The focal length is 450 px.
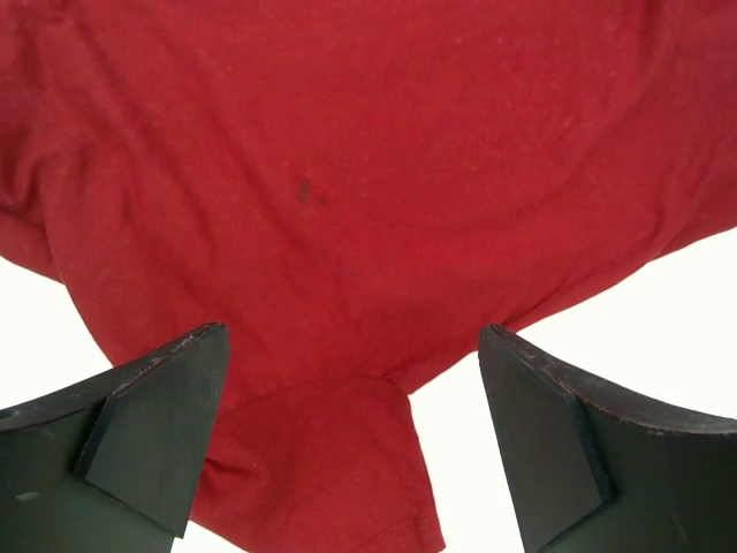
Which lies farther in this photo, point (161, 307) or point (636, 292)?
point (636, 292)

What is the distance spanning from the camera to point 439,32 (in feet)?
1.003

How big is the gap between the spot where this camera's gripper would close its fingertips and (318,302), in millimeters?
148

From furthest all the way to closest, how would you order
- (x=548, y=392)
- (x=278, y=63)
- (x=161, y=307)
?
(x=278, y=63) → (x=161, y=307) → (x=548, y=392)

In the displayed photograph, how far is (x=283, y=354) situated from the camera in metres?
0.291

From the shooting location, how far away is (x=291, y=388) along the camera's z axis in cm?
28.9

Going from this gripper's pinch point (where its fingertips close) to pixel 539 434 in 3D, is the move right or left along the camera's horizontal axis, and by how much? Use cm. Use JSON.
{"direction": "right", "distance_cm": 4.3}

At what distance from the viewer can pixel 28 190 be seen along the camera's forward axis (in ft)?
0.881

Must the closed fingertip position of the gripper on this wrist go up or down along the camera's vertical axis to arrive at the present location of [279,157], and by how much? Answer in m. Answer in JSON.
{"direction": "up", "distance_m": 0.098}

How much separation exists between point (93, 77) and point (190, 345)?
250 millimetres

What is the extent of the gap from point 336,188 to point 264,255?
0.211ft

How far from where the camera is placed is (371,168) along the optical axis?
0.299m

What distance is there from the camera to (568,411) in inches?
3.28

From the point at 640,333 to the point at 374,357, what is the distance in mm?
187

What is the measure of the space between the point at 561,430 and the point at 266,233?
23.9cm

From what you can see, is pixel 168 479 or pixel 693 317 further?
pixel 693 317

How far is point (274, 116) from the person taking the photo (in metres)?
0.295

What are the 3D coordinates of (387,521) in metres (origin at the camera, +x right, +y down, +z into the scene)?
(0.010, 0.155, 0.291)

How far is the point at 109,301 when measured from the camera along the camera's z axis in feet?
0.852

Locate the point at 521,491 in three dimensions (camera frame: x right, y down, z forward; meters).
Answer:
(0.037, 0.052, 0.111)

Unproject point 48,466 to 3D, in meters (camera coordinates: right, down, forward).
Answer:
(-0.049, 0.028, 0.068)

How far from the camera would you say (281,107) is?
295mm

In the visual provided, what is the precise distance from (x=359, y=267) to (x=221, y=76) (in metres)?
0.154

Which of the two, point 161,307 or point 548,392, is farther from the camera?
point 161,307

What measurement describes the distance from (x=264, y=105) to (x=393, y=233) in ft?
0.391

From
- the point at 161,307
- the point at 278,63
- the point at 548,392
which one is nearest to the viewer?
the point at 548,392

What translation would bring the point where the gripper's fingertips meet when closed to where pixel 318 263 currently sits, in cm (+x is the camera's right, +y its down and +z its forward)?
(-2.9, -2.9, 14.5)
